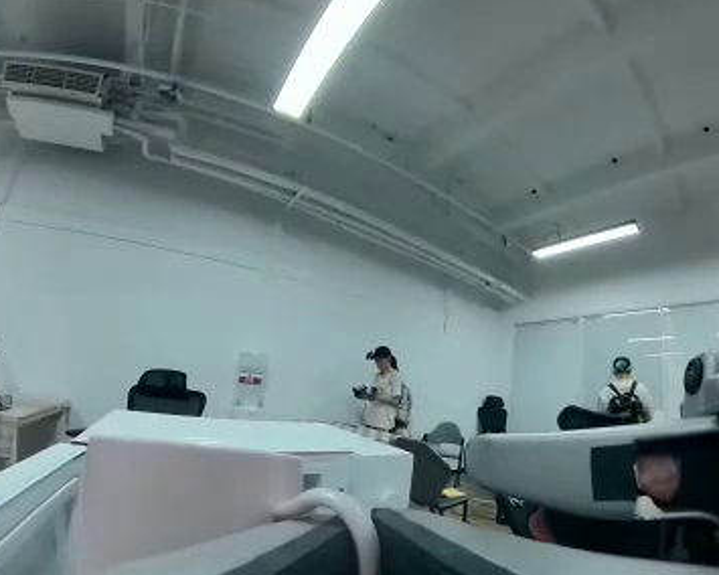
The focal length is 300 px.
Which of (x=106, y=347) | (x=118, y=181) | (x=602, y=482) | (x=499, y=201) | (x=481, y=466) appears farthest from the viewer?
(x=499, y=201)

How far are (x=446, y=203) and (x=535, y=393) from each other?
9.703 feet

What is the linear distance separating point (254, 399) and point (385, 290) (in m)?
1.93

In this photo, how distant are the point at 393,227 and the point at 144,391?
100.67 inches

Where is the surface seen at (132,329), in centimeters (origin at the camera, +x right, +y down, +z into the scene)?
(-184.4, 25.7, 215.7)

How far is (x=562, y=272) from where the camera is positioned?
4.17 metres

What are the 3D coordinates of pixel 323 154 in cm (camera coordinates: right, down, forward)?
(-37.1, -138.3, 317.1)

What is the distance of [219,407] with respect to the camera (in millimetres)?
2328

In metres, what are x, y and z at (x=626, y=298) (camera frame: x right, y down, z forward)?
(3.452, -0.031, 3.265)

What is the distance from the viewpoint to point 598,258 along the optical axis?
3742mm

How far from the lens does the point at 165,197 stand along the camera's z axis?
2.58 metres

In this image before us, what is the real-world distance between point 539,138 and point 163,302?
393.0cm

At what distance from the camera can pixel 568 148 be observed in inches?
115.20

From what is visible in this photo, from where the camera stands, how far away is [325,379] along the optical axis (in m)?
2.90

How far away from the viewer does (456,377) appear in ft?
12.79

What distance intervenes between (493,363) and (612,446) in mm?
4912

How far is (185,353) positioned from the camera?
2.32m

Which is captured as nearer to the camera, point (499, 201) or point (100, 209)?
point (100, 209)

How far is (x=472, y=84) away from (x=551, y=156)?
128.4 cm

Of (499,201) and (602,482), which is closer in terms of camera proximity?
(602,482)

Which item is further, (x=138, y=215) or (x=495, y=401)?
(x=495, y=401)

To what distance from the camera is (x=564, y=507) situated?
0.08m

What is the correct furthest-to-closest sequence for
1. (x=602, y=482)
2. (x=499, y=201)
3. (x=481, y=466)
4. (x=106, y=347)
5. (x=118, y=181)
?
(x=499, y=201)
(x=118, y=181)
(x=106, y=347)
(x=481, y=466)
(x=602, y=482)
